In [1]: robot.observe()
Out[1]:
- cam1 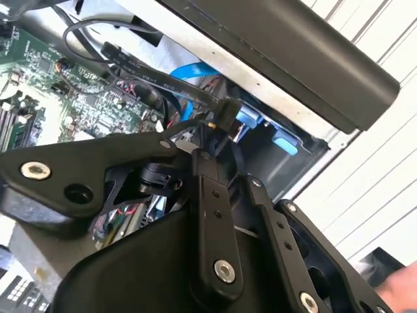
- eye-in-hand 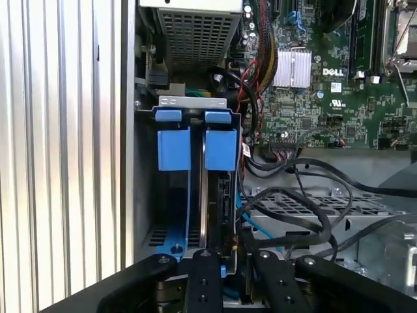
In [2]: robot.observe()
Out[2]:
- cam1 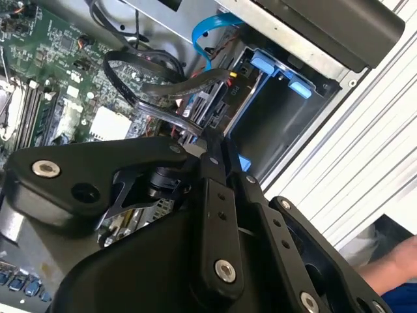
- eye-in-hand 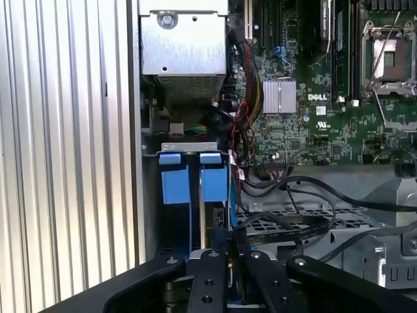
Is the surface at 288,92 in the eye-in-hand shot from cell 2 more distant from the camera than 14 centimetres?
yep

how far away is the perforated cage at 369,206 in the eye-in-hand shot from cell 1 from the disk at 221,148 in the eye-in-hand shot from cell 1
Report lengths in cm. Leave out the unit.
21

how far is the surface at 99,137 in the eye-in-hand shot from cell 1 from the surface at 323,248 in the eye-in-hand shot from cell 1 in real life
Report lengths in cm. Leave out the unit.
27

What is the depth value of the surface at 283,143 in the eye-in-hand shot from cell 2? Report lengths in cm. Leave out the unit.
35

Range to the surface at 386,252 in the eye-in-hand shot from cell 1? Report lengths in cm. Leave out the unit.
21

